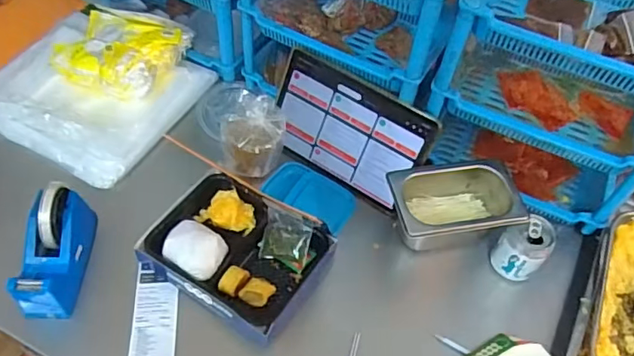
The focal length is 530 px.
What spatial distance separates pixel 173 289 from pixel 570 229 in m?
0.610

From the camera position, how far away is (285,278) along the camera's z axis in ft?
2.475

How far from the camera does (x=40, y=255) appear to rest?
683 millimetres

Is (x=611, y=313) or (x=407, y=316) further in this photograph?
(x=407, y=316)

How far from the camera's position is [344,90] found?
2.619 feet

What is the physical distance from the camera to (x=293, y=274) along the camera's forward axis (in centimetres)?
75.0

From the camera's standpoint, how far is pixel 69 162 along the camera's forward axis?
2.694ft

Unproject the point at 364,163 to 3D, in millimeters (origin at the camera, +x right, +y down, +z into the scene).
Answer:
(74, -23, 823)

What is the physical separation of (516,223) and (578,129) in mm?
171

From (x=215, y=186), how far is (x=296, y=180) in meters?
0.125

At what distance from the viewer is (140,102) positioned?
872 millimetres

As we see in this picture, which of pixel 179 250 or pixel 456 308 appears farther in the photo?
pixel 456 308

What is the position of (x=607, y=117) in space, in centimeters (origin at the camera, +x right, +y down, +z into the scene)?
(42.5, -8.9, 78.1)

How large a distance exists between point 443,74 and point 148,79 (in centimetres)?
45.9

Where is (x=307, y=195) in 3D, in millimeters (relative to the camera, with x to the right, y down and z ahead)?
(-14, 27, 813)

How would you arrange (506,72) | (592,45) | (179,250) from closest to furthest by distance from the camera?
(592,45)
(179,250)
(506,72)

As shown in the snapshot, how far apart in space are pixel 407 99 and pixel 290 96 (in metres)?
0.189

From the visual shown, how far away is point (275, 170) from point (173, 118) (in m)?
0.202

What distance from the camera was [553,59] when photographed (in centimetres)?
65.7

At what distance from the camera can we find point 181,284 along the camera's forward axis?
716 mm

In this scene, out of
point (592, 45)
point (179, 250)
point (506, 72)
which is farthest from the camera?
point (506, 72)

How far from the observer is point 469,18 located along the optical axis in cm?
62.8

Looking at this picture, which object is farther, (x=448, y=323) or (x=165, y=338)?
(x=448, y=323)
